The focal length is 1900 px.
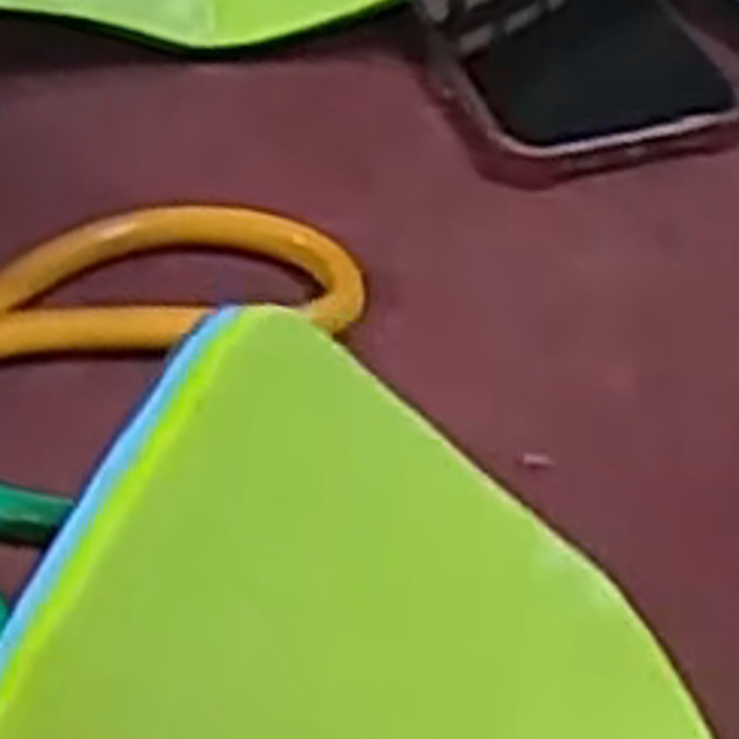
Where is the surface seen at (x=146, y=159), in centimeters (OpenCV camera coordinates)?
(-5.8, -5.4, 48.9)

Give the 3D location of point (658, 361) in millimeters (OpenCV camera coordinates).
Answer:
(69, -2, 457)

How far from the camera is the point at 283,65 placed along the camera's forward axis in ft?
1.74

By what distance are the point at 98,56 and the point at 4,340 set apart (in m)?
0.12

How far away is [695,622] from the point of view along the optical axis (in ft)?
1.32

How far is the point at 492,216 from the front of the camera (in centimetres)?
49.2

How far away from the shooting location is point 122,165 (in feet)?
1.60

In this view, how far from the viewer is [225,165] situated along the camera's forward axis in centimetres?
49.3

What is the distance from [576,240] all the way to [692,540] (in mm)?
99

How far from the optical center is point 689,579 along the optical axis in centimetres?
40.9

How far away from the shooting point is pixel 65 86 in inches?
20.18

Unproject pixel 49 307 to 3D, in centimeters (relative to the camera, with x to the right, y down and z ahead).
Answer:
(-7.4, -1.5, 44.4)

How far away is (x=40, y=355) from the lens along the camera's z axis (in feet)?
1.44

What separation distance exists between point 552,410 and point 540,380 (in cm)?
1.1

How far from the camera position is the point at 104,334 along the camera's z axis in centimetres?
44.2
